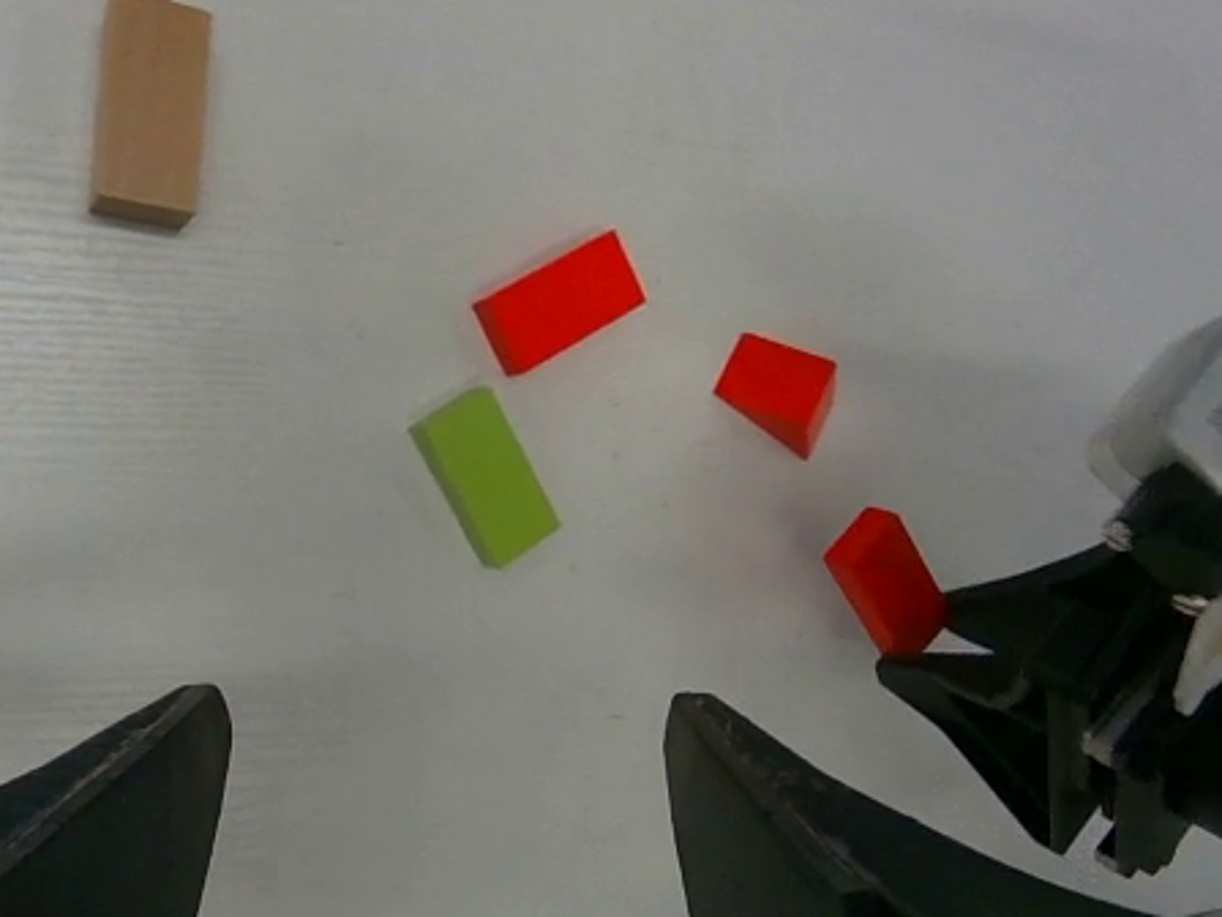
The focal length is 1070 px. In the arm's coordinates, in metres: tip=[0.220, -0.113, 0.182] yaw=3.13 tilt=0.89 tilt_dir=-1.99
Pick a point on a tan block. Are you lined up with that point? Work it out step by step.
Tan block: at (148, 105)
Going straight down, the gripper lands at: (205, 600)
Error right in the picture ≈ -0.016 m
Error up in the picture ≈ 0.125 m
Picture right, in the arm's axes = (cos(yaw), sin(yaw)) = (cos(3.13), sin(3.13)) = (-1.000, 0.012)
Picture up, in the arm's axes = (-sin(yaw), cos(yaw)) = (-0.012, -1.000)
Move = error right · picture right + error up · picture up = -0.016 · (-1.000, 0.012) + 0.125 · (-0.012, -1.000) = (0.015, -0.125) m
Goal = tip + move = (0.220, -0.113) + (0.015, -0.125) = (0.235, -0.238) m
Distance to move = √(0.015² + (-0.125)²) = 0.126 m
Lined up (within 0.02 m)? 0.126 ≥ 0.02, so no
